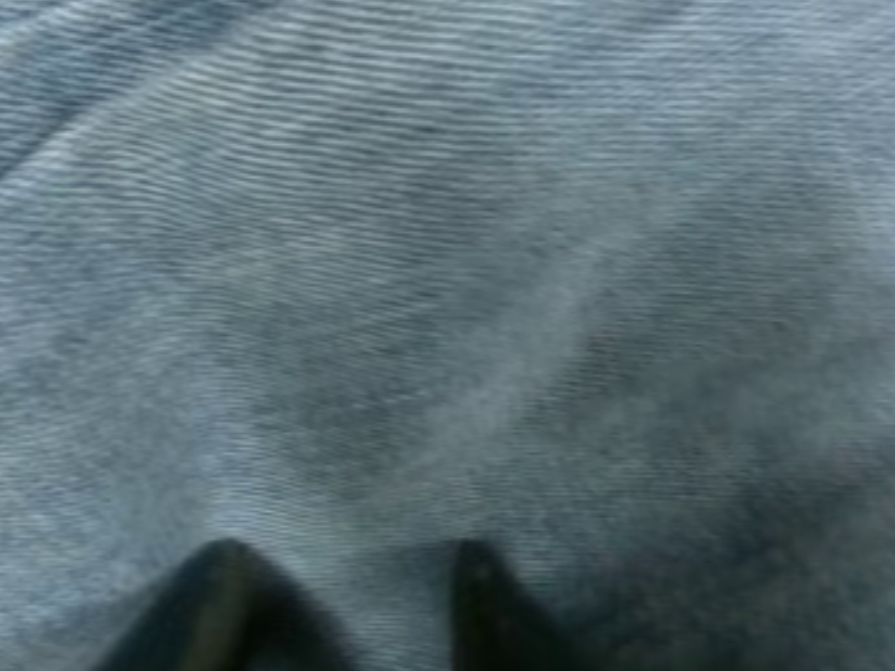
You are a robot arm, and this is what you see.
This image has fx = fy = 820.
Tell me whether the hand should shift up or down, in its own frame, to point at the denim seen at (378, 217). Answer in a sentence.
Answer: In the gripper frame, the vertical direction toward the denim seen at (378, 217) is up.
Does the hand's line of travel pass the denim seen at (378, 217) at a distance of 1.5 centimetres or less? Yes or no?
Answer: No.
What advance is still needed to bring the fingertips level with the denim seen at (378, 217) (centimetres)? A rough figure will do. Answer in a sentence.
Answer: Along the gripper's pointing direction, the denim seen at (378, 217) lies ahead of the fingertips by 3 centimetres.
